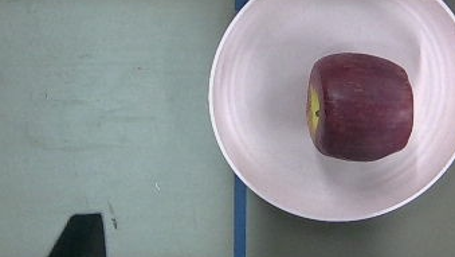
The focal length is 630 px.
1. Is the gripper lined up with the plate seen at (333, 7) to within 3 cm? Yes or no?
No
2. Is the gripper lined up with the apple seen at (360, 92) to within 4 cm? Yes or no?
No
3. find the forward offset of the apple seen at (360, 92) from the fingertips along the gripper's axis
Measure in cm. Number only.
25.1
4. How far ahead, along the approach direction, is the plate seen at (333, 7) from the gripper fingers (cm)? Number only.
32.4
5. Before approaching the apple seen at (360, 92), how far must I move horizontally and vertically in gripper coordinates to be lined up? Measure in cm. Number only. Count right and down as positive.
(5.7, 2.4)
